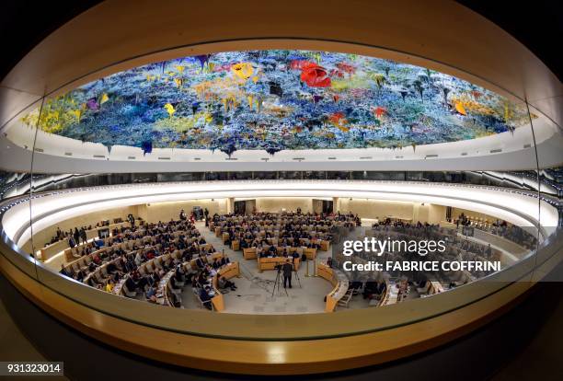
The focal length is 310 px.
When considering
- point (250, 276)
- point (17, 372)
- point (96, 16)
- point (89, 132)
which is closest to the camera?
point (96, 16)

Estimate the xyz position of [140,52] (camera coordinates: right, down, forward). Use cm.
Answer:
(-108, -105, 234)

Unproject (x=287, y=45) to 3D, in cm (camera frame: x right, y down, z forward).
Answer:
(5, -119, 252)

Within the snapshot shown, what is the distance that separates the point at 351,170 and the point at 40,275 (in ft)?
76.6

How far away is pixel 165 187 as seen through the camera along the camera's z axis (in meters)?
23.1

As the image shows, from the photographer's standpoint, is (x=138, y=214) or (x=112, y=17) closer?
(x=112, y=17)

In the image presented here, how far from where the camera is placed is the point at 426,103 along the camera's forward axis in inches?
575

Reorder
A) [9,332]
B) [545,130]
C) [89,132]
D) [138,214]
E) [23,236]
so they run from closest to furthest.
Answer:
[9,332] → [545,130] → [23,236] → [89,132] → [138,214]

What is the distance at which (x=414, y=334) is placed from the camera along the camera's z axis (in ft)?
5.75

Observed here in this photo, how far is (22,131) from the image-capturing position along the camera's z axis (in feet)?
37.1

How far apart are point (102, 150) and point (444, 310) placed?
21118 mm

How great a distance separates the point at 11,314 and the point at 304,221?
18.1 metres

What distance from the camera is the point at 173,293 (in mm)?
9984

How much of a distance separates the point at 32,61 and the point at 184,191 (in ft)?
74.9

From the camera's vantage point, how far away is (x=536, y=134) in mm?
9375

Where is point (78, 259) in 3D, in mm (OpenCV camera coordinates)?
(-8135, 2785, 12336)

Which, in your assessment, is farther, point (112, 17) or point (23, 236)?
point (23, 236)

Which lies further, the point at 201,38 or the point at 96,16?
the point at 201,38

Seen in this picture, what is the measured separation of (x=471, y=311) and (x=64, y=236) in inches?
733

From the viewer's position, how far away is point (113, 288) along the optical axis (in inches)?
376

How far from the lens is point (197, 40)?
88.7 inches

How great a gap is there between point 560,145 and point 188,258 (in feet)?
41.4

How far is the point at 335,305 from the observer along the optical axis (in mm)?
9492
